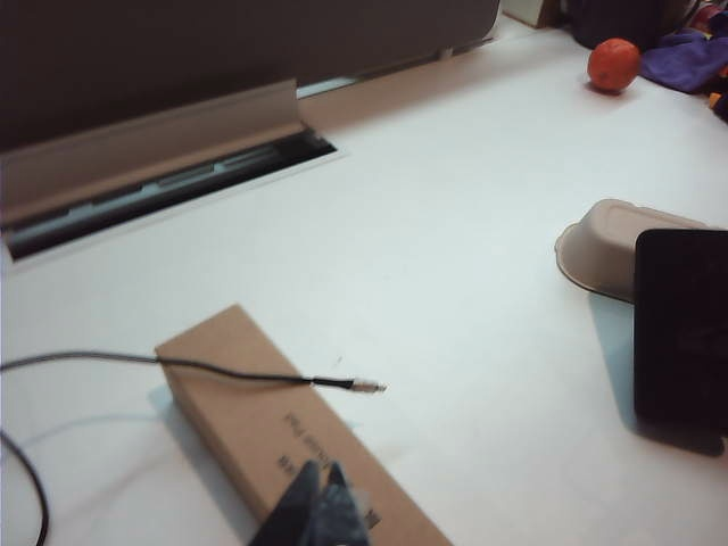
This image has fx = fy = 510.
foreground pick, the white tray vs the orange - The white tray.
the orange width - 7.8 cm.
